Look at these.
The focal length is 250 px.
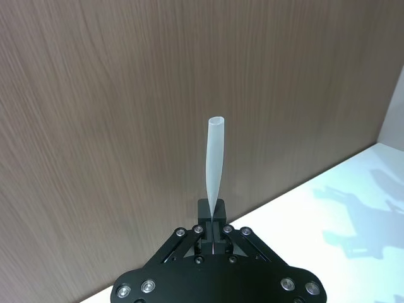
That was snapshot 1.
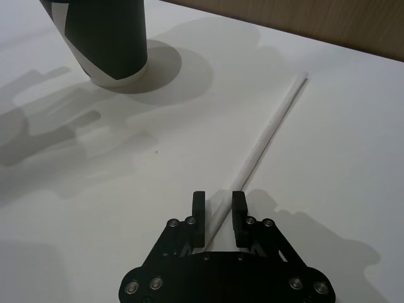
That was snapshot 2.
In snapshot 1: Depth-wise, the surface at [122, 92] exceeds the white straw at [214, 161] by 0.12 meters.
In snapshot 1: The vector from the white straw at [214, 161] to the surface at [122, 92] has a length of 0.17 meters.
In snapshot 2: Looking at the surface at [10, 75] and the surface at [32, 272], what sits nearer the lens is the surface at [32, 272].
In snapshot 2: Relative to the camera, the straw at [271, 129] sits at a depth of 0.22 meters.
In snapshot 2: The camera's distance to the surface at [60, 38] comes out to 0.30 meters.
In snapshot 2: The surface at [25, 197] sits 0.18 meters from the camera.
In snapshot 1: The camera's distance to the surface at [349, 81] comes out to 0.49 meters.
